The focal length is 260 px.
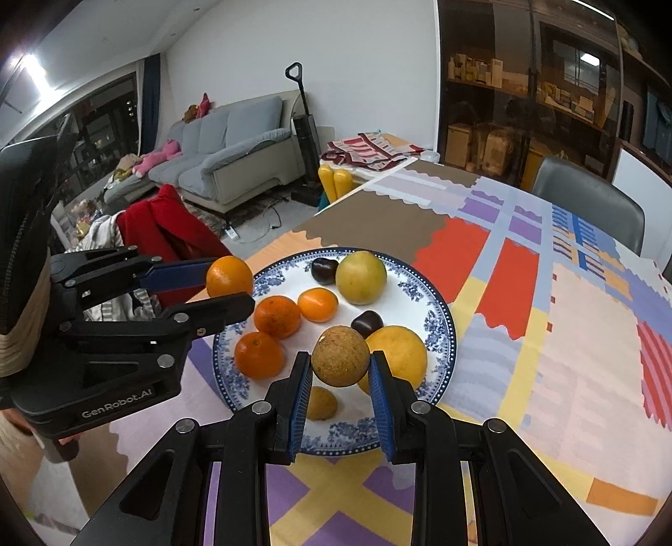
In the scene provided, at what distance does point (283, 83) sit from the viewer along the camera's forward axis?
1.64 metres

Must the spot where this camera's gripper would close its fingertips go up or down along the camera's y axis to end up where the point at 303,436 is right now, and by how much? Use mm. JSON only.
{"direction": "down", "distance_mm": 69}

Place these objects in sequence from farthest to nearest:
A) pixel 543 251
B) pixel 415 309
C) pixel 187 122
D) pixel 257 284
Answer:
pixel 187 122, pixel 543 251, pixel 257 284, pixel 415 309

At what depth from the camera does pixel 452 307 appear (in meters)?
0.25

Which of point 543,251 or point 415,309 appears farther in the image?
point 543,251

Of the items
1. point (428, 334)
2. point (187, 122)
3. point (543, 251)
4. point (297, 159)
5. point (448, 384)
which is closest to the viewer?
point (448, 384)

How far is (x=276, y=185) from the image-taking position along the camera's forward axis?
1.98 metres

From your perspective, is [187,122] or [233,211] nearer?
[233,211]

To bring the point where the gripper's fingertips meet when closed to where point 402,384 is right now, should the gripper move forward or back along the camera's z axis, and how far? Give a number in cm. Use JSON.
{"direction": "back", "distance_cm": 3.4}

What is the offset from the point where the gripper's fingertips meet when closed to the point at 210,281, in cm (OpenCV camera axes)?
(-7.9, -4.2, 1.3)

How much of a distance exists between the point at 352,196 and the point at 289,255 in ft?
0.61

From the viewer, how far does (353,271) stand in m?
0.23

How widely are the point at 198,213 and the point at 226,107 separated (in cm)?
128.2

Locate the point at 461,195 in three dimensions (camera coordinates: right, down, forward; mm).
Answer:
(230, -180, 431)

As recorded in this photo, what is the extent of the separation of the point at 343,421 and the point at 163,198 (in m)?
0.47

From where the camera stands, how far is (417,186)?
0.46 meters

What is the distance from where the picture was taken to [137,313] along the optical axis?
1.240 ft

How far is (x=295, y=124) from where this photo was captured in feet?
5.19

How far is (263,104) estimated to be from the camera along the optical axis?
1.69 meters

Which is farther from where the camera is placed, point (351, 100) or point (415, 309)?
point (351, 100)

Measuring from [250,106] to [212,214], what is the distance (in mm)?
1047

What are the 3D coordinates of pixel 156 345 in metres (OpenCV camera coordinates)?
(-0.080, 0.024, 0.090)

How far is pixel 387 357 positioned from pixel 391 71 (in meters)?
1.73

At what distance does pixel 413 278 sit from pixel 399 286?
0.057ft

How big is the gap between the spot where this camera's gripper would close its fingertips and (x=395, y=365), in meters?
0.05

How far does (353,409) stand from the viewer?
180 mm

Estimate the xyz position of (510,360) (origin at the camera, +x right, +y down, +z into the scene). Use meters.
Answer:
(0.159, 0.067, 0.199)
